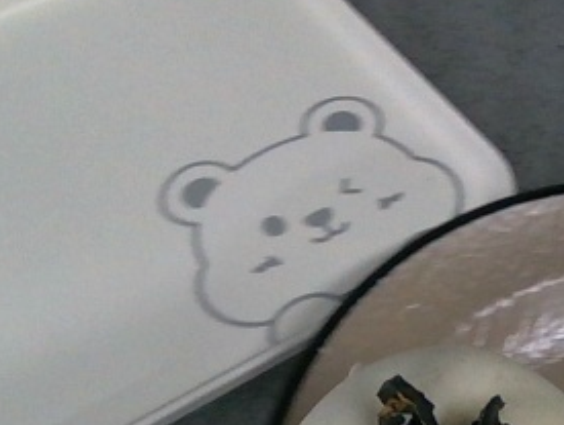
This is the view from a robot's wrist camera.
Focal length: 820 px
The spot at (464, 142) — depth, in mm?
328 millimeters

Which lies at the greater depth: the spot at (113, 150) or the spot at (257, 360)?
the spot at (113, 150)

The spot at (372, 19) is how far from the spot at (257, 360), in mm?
195 millimeters

